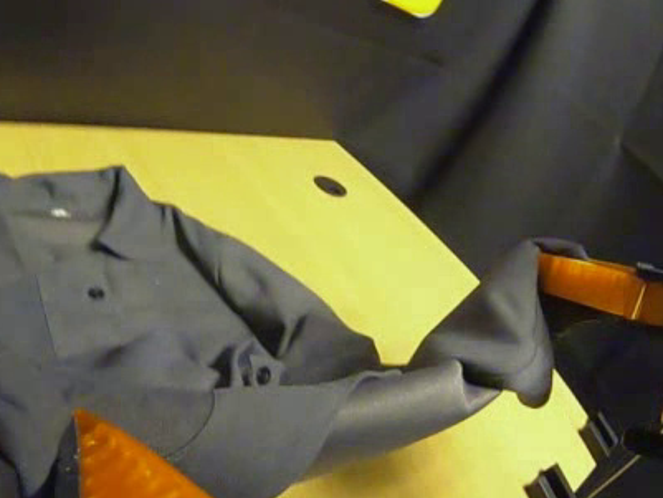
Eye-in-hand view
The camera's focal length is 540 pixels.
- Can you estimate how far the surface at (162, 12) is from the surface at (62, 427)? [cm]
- 50.7 cm
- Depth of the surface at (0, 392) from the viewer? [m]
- 0.116 m
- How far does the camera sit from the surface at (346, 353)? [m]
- 0.445 m
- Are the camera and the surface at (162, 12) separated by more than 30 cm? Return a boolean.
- true
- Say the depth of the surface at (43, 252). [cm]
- 40.2 cm
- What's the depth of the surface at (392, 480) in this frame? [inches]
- 16.6 in
